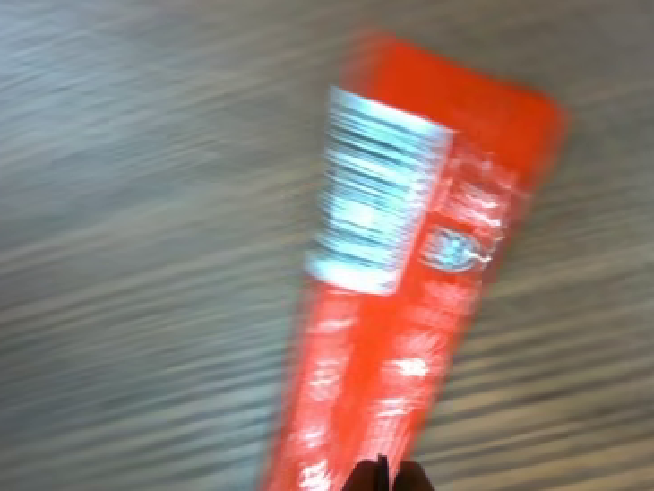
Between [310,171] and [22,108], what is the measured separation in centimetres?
5.4

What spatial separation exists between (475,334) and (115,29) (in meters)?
0.09

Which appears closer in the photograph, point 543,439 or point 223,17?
point 223,17

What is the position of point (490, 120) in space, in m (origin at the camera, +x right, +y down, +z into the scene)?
(0.029, -0.022, 0.100)

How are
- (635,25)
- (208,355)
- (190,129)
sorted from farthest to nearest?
(208,355), (190,129), (635,25)

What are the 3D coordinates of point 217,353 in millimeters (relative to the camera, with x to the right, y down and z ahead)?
(-24, 24, 131)

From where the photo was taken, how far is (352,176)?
109 millimetres

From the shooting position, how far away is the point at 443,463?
13.4 centimetres

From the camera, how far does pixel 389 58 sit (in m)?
0.10

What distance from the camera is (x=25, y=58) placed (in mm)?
110

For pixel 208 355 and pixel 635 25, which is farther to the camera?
pixel 208 355

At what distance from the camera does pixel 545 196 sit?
0.10 meters

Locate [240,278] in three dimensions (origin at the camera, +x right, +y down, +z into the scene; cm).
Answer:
(-1.7, 0.7, 12.2)

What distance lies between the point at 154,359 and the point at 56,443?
4.1 cm

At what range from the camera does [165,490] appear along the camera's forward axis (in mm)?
153

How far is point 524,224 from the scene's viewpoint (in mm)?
107

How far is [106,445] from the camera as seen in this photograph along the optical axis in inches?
5.85

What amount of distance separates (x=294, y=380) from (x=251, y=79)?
0.07 metres

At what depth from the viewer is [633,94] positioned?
94 millimetres

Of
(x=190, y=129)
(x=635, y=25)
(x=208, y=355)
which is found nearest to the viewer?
(x=635, y=25)

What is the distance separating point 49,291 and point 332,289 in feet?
0.20

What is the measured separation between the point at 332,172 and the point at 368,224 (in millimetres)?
12

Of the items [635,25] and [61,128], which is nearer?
[635,25]
